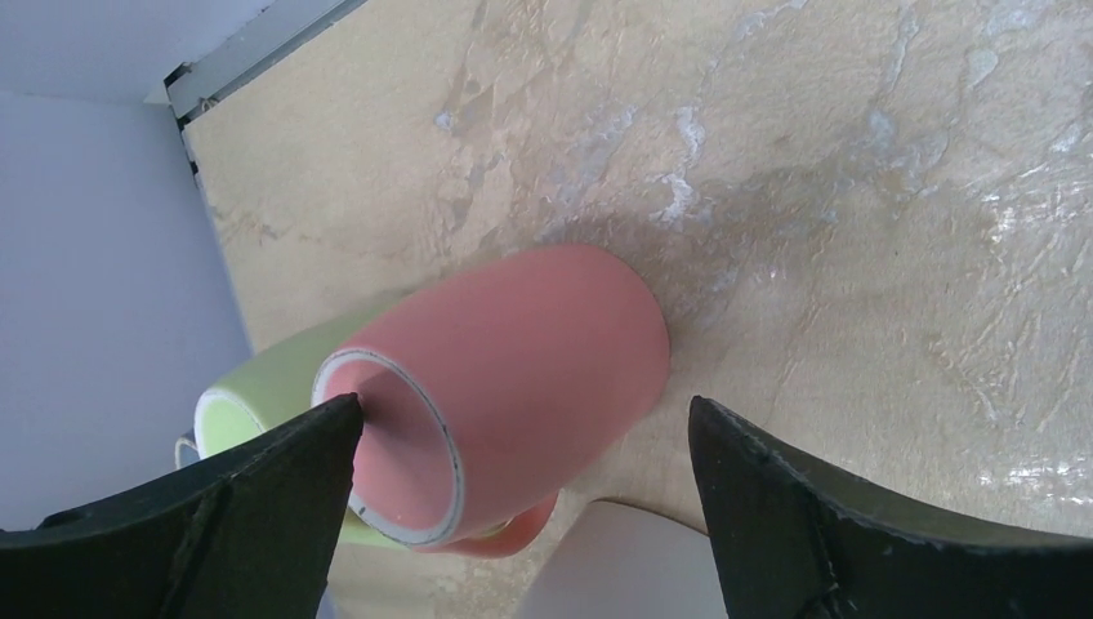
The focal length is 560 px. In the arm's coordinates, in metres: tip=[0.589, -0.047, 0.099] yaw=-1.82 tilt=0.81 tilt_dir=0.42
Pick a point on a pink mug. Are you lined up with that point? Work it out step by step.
Pink mug: pixel (507, 370)
Spot straight below the gripper: (525, 405)
Error right in the picture ≈ -0.003 m
Error up in the picture ≈ 0.009 m
Picture right, in the arm's axes = (cos(yaw), sin(yaw)) = (cos(-1.82), sin(-1.82)) = (-0.247, -0.969)
Picture up, in the arm's axes = (-sin(yaw), cos(yaw)) = (0.969, -0.247)
Move = error right × picture right + error up × picture up = -0.003 × (-0.247, -0.969) + 0.009 × (0.969, -0.247) = (0.009, 0.001) m
Target = tip + move = (0.589, -0.047) + (0.009, 0.001) = (0.598, -0.046) m
Distance to move = √(0.009² + 0.001²) = 0.009 m
Lined up (within 0.02 m)? 0.009 < 0.02, so yes
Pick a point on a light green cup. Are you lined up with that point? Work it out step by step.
Light green cup: pixel (259, 396)
Spot straight below the gripper: (525, 405)
Error right in the picture ≈ -0.094 m
Error up in the picture ≈ -0.013 m
Picture right, in the arm's axes = (cos(yaw), sin(yaw)) = (cos(-1.82), sin(-1.82)) = (-0.247, -0.969)
Picture up, in the arm's axes = (-sin(yaw), cos(yaw)) = (0.969, -0.247)
Move = error right × picture right + error up × picture up = -0.094 × (-0.247, -0.969) + (-0.013) × (0.969, -0.247) = (0.011, 0.094) m
Target = tip + move = (0.589, -0.047) + (0.011, 0.094) = (0.600, 0.047) m
Distance to move = √(0.011² + 0.094²) = 0.095 m
Lined up (within 0.02 m)? 0.095 ≥ 0.02, so no
